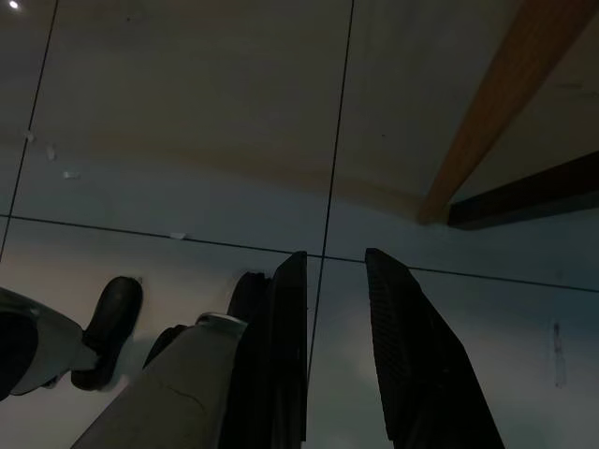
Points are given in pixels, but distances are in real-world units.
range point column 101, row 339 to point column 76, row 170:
309mm
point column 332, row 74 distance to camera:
736mm
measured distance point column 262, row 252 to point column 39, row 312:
344mm
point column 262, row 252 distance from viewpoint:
671mm
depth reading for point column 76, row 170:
693mm
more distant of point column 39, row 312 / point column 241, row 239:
point column 241, row 239
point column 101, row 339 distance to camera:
626mm
